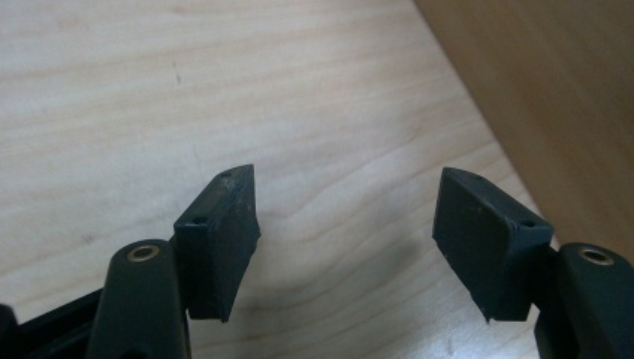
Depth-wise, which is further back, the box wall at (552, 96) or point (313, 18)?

point (313, 18)

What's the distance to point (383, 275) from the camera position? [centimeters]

10.8

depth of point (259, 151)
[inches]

4.9

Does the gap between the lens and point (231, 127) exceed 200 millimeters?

No.

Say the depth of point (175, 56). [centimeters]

13.9

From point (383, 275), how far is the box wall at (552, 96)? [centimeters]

7.9

